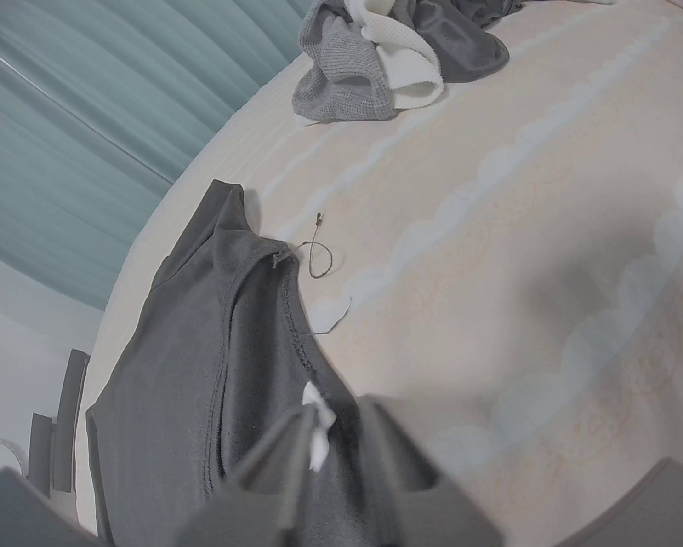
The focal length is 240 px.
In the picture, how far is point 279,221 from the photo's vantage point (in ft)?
0.56

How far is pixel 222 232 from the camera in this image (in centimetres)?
15.5

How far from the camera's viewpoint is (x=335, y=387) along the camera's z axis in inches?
3.38

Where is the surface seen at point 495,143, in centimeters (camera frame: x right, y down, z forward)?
(7.9, -6.6, 10.1)

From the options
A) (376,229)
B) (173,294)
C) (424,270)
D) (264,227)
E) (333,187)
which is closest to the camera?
(424,270)

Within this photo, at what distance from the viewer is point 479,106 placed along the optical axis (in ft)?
0.39

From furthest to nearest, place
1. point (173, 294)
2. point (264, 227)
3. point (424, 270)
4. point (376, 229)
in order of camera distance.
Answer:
point (173, 294), point (264, 227), point (376, 229), point (424, 270)

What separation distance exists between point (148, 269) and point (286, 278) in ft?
1.55

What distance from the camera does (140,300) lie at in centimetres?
35.0

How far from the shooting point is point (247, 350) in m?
0.10

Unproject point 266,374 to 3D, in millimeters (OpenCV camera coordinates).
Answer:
(-34, 46, 99)

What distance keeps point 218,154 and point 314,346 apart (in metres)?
0.60

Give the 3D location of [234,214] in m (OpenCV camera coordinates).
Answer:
(-0.081, -0.045, 0.169)

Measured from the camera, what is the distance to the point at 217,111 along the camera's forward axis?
1061 mm

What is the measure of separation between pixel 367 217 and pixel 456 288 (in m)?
0.06

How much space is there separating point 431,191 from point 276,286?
0.309 feet

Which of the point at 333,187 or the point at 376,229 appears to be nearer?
the point at 376,229

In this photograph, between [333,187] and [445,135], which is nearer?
[445,135]

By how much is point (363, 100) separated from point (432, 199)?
0.11m

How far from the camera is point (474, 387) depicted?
6.7cm

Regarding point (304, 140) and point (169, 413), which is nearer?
point (169, 413)

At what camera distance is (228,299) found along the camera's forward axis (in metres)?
0.11

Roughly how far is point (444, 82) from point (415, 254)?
0.499 ft
